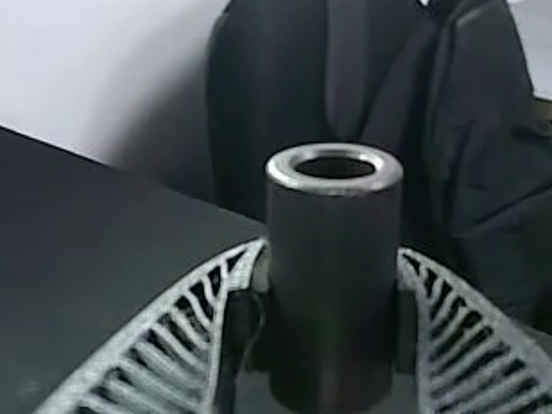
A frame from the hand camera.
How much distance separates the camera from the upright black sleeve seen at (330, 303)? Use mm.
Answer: roughly 122 mm
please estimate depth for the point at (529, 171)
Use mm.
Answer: roughly 935 mm
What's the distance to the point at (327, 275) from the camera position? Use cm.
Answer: roughly 12.0 cm
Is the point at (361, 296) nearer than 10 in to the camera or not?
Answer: yes
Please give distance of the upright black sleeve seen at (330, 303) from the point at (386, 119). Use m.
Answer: roughly 0.740 m
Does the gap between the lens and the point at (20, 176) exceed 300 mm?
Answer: yes
